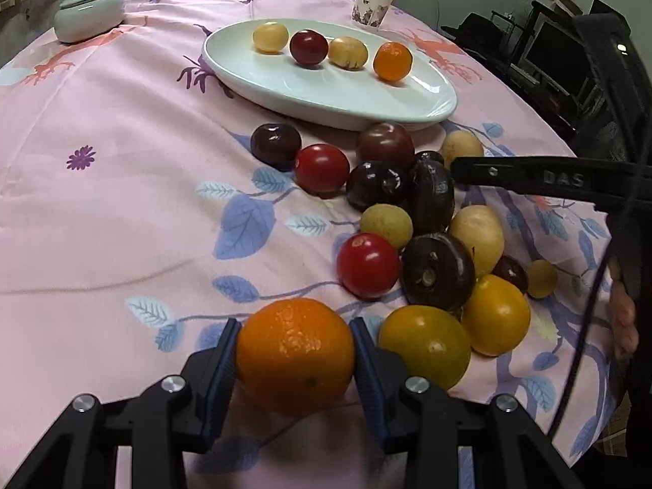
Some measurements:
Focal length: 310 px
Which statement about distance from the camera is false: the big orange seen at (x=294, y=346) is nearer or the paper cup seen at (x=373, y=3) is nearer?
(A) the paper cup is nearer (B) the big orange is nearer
A
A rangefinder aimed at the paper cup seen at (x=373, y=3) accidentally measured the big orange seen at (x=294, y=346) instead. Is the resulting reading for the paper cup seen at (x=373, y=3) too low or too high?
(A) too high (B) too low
B
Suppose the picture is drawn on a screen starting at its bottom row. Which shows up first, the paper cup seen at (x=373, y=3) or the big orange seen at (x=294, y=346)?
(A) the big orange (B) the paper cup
A
